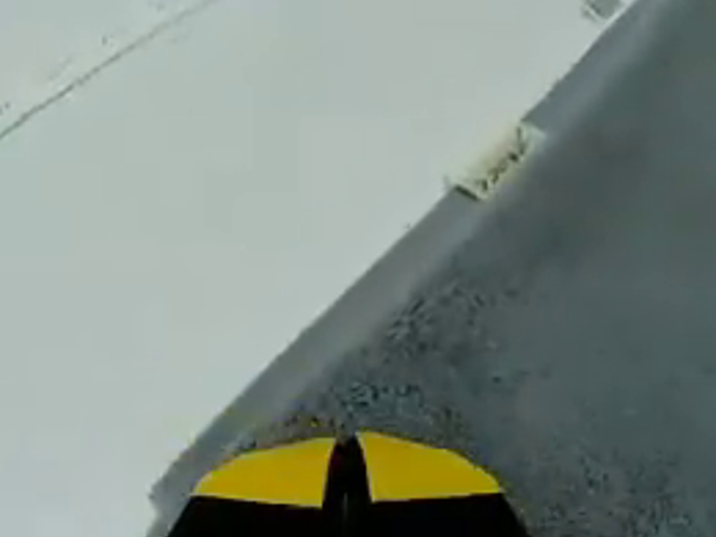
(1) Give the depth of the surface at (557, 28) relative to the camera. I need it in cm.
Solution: 24.4 centimetres
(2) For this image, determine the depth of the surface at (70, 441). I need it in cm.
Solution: 17.2 centimetres
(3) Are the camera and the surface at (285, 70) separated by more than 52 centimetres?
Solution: No
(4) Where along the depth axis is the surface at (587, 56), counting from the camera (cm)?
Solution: 22.6 centimetres
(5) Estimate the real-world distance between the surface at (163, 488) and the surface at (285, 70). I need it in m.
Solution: 0.190 metres
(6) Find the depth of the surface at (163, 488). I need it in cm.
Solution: 15.8 centimetres
